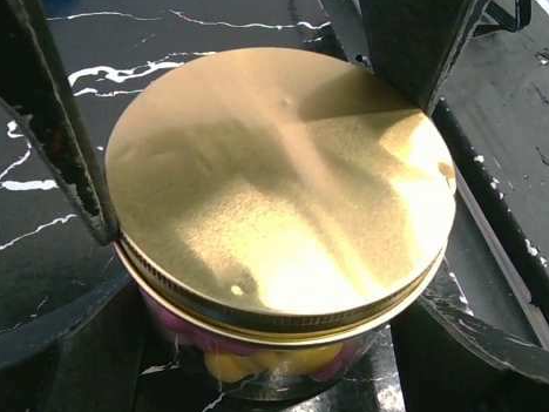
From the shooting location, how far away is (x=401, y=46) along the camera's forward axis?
0.120 metres

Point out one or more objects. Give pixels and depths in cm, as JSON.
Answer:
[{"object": "gold lid", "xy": [278, 209], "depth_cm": 9.6}]

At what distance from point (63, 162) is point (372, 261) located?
5.9 centimetres

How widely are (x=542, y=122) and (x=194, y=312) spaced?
228mm

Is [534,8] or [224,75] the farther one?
[534,8]

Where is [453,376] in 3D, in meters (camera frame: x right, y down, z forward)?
(0.037, 0.035, 0.092)

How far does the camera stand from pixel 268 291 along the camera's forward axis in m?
0.086

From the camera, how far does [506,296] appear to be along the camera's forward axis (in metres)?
0.187

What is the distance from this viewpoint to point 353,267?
3.55 inches

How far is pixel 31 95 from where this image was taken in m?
0.063

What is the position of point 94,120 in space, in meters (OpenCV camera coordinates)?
(-0.075, -0.036, 0.193)

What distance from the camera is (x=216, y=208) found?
0.096 m

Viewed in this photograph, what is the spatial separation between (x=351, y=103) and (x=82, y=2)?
183 mm

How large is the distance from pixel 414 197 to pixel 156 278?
0.058 metres

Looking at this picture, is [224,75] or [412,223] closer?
[412,223]

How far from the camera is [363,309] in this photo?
0.087 m

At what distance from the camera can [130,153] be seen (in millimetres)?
103

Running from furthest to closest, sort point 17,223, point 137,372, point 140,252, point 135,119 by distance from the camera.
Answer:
point 17,223 → point 137,372 → point 135,119 → point 140,252
